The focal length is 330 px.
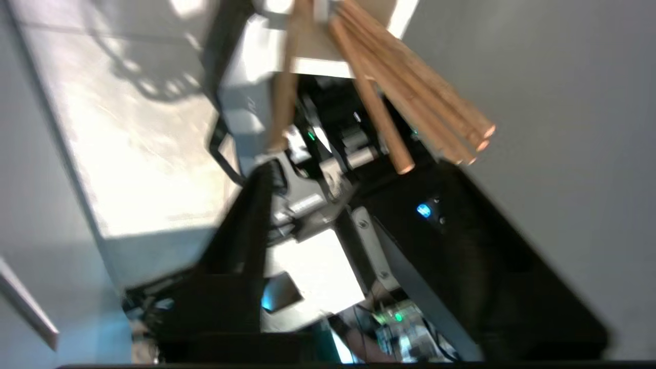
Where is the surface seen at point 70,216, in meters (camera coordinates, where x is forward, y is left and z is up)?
(0.743, 0.578, -0.056)

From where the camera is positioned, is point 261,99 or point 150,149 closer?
point 261,99

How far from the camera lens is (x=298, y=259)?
0.412 m

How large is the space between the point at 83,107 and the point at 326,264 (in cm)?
63.4

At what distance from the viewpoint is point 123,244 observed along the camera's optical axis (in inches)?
39.67

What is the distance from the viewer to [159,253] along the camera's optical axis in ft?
3.602

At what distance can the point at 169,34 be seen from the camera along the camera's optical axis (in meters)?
0.643

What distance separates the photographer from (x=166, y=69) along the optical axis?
688 mm

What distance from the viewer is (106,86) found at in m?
0.675

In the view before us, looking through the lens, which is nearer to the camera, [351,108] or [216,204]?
[351,108]

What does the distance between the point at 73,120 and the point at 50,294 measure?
0.360m

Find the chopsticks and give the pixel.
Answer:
[410, 103]

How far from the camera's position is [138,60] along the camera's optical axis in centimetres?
65.9

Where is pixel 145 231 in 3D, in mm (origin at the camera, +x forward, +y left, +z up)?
(1001, 549, -123)

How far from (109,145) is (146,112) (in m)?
0.126

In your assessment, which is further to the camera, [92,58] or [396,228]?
[92,58]

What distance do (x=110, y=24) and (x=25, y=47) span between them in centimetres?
14.4

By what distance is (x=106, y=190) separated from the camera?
2.772ft
